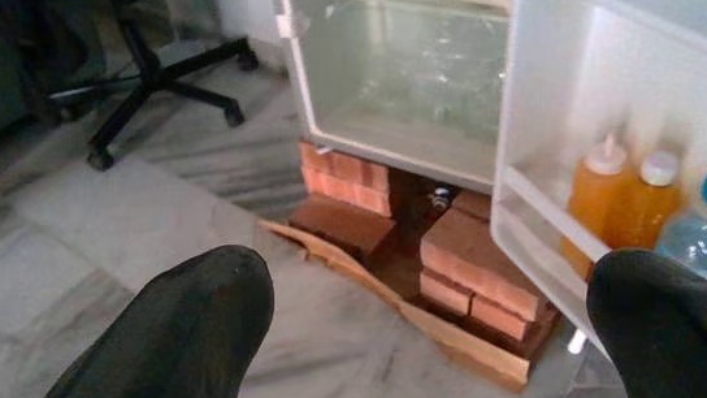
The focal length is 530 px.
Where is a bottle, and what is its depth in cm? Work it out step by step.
Pixel: (651, 197)
Edge pixels: (624, 188), (667, 218)
Size in the image = sqrt((667 - 624)^2 + (218 - 188)^2) = 52 px
Physical size: about 4.5 cm
Depth = focal length * physical size / size in the image = 530 * 4.5 / 52 = 45.9 cm
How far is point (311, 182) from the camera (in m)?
1.025
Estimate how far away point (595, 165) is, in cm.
49.6
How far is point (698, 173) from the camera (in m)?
0.444
